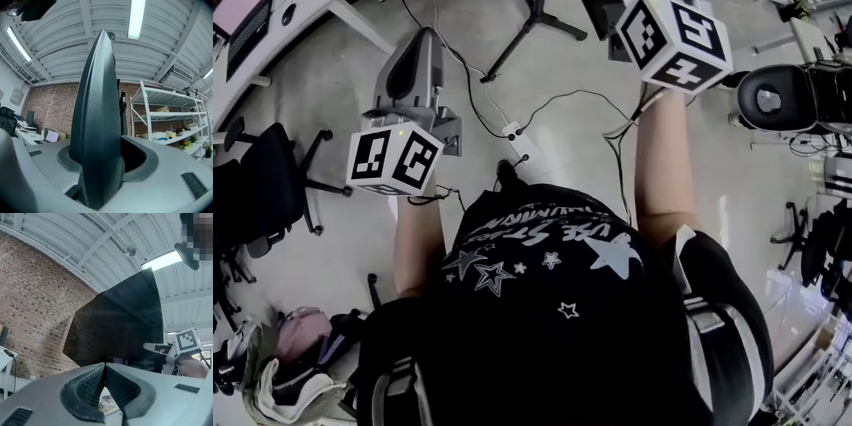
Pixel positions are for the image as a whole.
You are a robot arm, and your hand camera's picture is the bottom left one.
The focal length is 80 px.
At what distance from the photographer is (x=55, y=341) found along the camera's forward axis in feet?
3.600

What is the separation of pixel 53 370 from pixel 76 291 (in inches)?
60.06

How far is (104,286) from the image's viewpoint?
85.03 inches

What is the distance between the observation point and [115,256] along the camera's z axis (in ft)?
4.482

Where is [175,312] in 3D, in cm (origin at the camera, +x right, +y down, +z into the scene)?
(227.6, -27.8, 215.0)

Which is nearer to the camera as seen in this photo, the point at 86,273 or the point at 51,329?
the point at 51,329

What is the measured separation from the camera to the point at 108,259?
4.792ft

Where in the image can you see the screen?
(119, 326)

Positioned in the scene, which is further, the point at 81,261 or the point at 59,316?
the point at 81,261

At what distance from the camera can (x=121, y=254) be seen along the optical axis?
51.36 inches

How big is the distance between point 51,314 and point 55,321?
0.139m

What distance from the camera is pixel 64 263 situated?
1322mm

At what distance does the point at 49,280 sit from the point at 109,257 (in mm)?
1247

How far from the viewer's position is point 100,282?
2.073 meters

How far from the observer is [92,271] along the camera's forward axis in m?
1.814

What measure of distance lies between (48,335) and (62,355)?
41.5cm

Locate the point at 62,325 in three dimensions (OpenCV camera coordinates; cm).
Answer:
(-75.4, 9.0, 122.2)

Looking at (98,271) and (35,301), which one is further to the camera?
(98,271)
